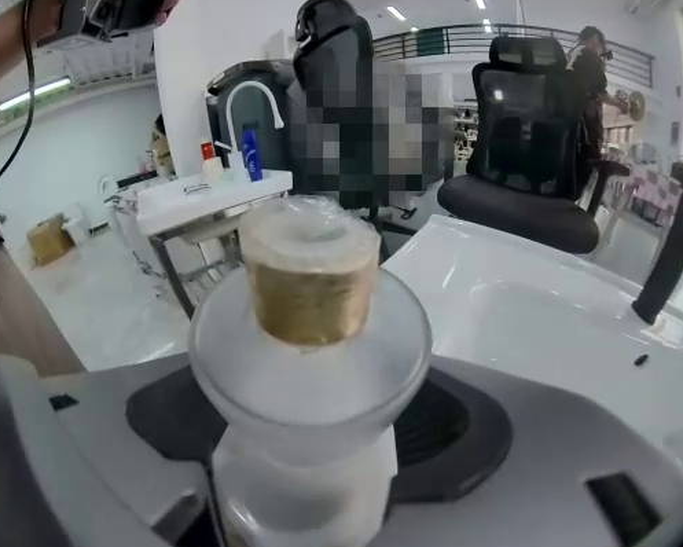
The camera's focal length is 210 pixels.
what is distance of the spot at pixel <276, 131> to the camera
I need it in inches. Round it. Around 34in.
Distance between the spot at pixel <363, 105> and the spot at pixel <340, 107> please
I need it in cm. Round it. Around 12cm.
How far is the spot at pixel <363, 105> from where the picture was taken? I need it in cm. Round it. Around 59cm.
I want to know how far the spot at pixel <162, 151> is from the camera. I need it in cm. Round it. Around 160cm.
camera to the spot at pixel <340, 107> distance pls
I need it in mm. Around 661mm.
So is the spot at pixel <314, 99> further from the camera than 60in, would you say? Nope.
